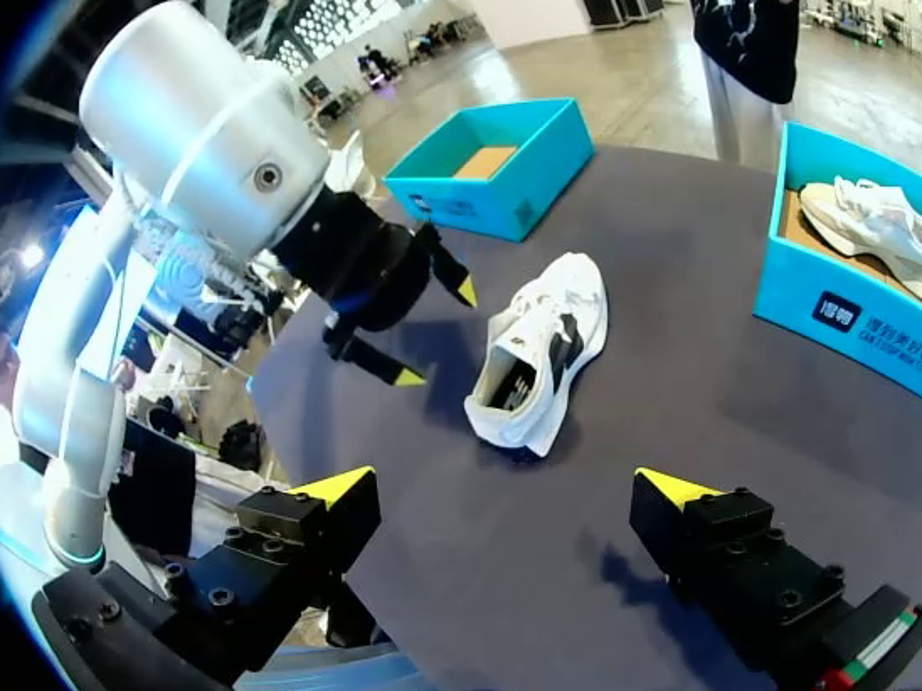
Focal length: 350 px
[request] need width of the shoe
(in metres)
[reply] 0.13 meters
